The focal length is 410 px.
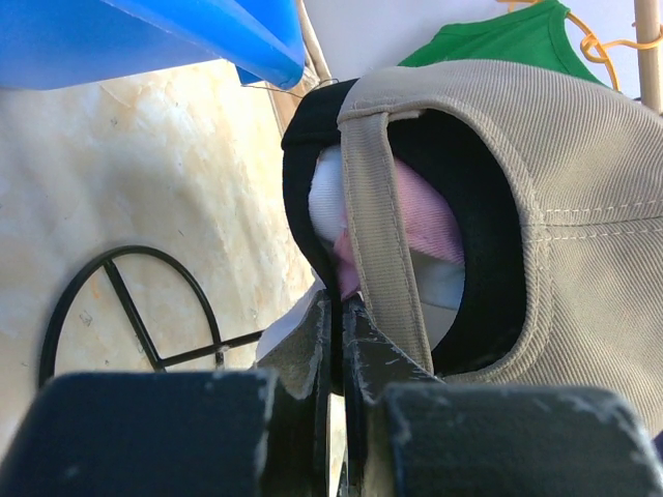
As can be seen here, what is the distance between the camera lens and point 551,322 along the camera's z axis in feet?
0.38

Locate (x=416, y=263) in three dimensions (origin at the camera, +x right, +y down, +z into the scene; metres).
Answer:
(0.025, 0.005, 0.128)

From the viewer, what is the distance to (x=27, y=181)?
0.585ft

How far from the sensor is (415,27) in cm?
76.0

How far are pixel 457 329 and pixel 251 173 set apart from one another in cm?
35.7

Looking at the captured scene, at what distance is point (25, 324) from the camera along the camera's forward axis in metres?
0.16

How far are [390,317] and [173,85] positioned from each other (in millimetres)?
290

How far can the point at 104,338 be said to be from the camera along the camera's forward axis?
201mm

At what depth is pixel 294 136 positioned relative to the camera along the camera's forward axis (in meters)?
0.14

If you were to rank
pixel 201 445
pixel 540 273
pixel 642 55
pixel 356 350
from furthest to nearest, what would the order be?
pixel 642 55, pixel 540 273, pixel 356 350, pixel 201 445

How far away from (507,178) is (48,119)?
21.1cm

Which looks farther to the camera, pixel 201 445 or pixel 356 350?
pixel 356 350

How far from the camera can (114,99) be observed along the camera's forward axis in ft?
0.81

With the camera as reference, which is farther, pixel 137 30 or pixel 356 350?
pixel 137 30

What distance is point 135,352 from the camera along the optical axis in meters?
0.22

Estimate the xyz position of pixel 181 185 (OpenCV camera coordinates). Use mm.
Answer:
(-116, -47, 302)

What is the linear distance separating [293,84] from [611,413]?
0.18 metres

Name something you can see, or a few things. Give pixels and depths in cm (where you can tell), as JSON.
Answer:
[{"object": "white cap", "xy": [329, 206], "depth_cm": 13.3}, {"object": "black cap", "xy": [487, 259], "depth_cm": 12.3}, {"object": "black wire stand", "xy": [124, 311]}, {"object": "pink cap", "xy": [425, 220], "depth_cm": 12.7}]
